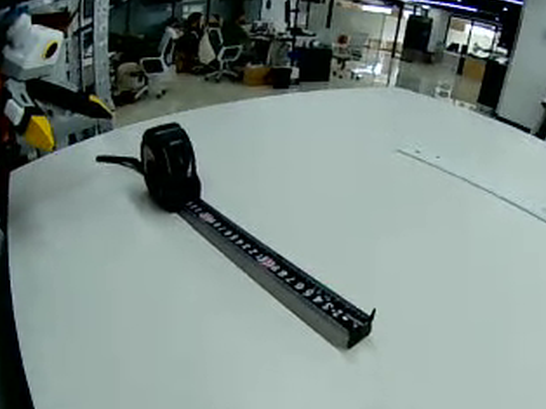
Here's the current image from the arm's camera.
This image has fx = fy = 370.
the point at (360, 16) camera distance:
587.2 cm
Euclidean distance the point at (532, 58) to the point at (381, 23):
274.2 cm
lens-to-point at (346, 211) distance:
40.5 cm
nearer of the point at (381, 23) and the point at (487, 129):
the point at (487, 129)
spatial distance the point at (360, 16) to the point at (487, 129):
600.0 cm
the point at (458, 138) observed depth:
72.8 cm
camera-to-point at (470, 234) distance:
37.6 cm
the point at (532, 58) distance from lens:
402.1 cm
